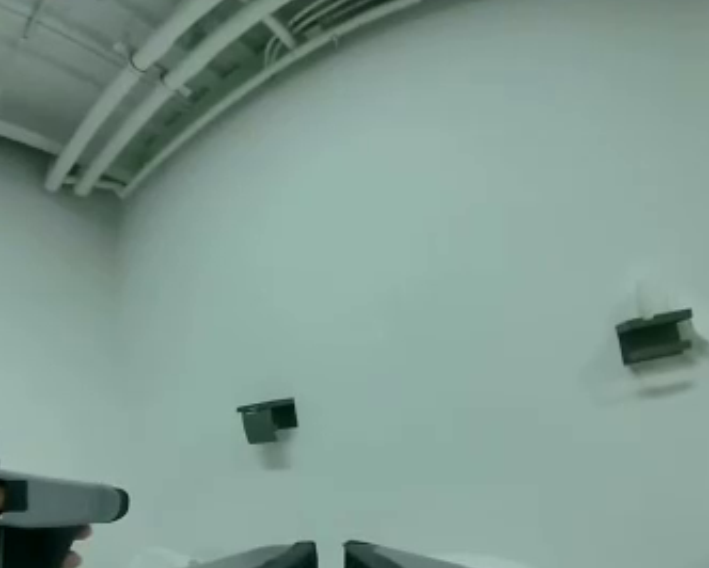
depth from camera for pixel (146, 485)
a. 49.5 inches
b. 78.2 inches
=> a
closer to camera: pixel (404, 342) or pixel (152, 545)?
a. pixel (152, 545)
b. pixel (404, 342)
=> b
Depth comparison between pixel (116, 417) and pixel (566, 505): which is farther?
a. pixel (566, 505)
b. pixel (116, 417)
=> b
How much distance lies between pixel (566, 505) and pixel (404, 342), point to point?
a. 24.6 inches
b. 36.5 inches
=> a
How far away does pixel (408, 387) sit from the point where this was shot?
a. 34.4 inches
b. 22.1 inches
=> a
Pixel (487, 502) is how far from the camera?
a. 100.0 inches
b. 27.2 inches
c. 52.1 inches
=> b
